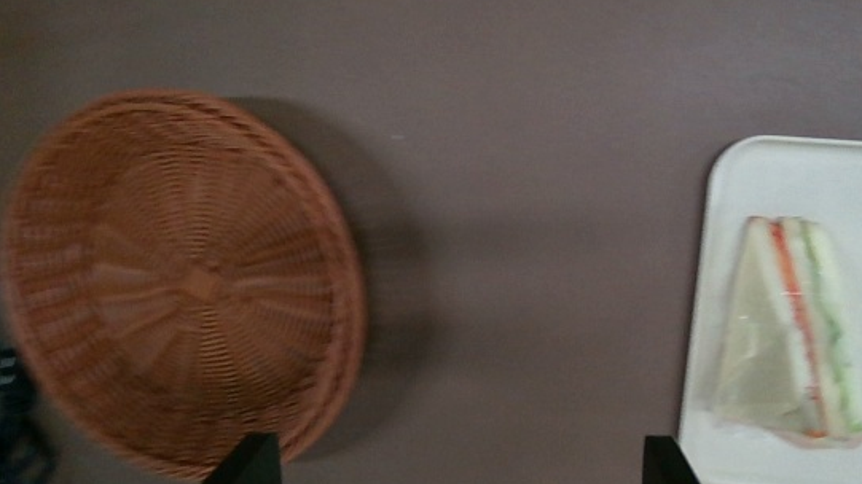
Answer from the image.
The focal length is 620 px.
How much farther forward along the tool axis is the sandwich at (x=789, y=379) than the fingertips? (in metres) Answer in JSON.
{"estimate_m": 0.233}
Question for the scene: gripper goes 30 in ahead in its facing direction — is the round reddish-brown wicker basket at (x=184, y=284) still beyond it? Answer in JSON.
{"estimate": false}
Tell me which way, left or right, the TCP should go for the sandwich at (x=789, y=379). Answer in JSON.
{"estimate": "right"}
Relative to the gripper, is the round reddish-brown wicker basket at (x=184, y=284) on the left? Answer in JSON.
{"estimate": true}
